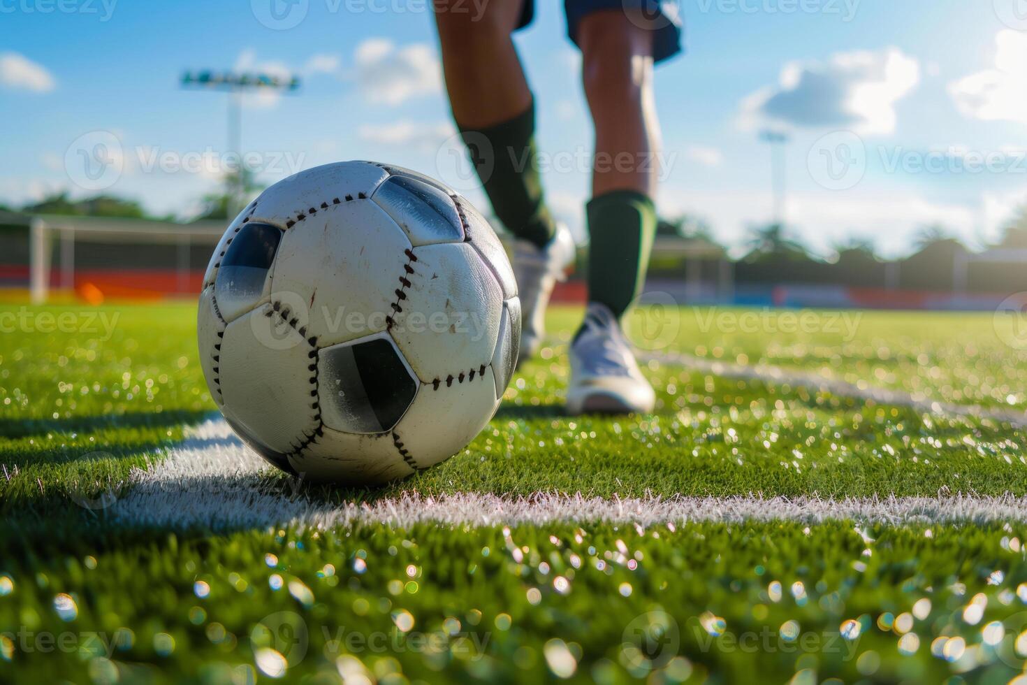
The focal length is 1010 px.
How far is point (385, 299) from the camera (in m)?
0.750
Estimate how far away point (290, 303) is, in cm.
75.0
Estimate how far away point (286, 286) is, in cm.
75.2
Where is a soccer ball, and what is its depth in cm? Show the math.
Pixel: (358, 321)
Edge pixels: (244, 439), (474, 210)
Apparent size = √((474 − 244)² + (439 − 210)²) = 325 px
True size ≈ 24.6 cm
Distance from the camera = focal length × true size ÷ apparent size = 1010 × 24.6 ÷ 325 = 76.4 cm
